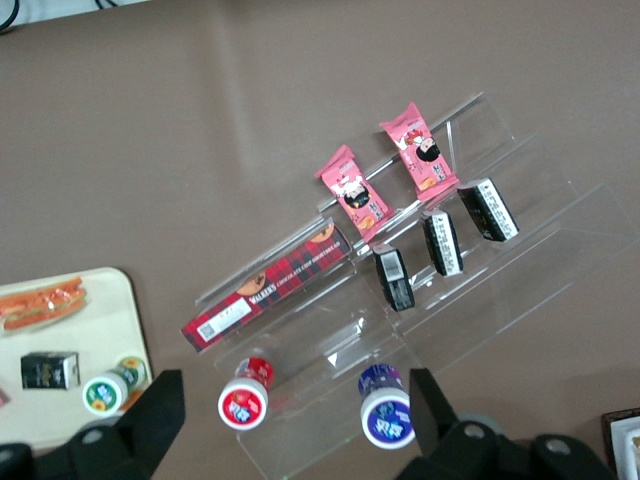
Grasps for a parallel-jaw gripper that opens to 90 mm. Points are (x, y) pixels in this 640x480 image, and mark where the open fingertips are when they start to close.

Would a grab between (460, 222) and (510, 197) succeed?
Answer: Yes

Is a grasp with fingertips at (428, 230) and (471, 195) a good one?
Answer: No

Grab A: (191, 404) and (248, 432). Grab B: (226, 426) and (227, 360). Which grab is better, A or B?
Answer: B

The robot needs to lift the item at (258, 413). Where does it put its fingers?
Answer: [[217, 383], [276, 408]]

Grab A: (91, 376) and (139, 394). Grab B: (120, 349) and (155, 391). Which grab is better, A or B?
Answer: A

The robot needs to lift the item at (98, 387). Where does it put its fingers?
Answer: [[97, 366], [130, 403]]

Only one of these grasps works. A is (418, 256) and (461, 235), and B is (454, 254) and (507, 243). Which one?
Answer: A

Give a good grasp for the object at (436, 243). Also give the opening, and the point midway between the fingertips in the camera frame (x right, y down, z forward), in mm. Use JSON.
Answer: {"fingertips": [[418, 246], [458, 235]], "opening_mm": 50, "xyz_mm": [139, 1, 470]}

